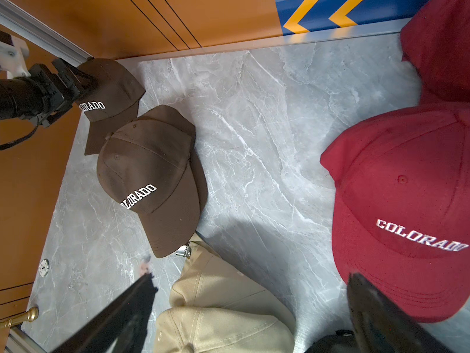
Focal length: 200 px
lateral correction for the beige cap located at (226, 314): left
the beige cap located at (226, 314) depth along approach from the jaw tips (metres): 0.069
